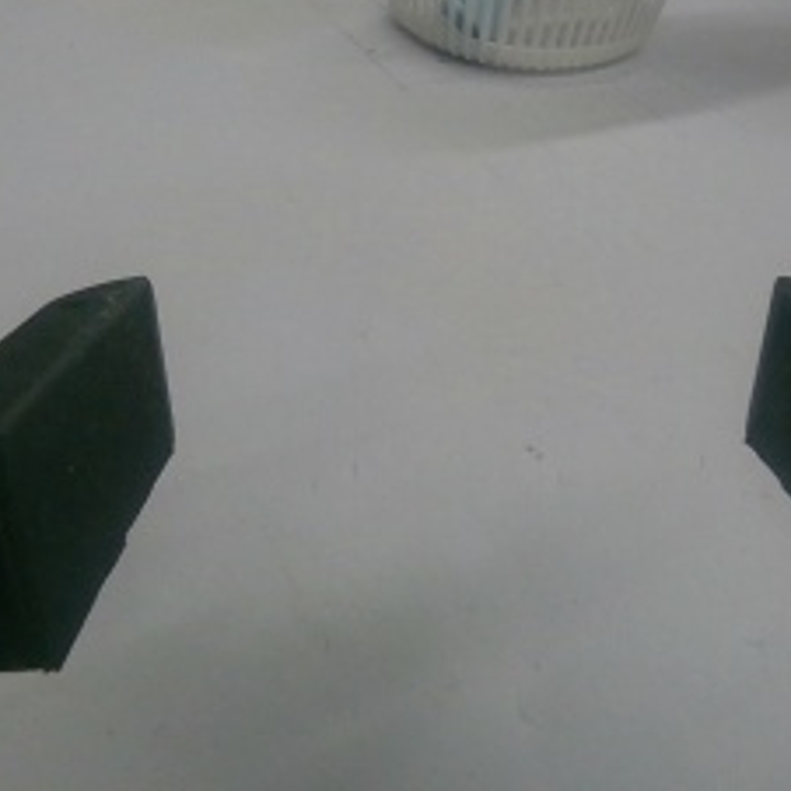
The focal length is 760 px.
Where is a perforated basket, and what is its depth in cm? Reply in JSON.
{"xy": [533, 12], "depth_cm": 29.9}
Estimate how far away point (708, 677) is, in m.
0.148
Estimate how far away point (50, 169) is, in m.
0.237
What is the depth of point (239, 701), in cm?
13.5
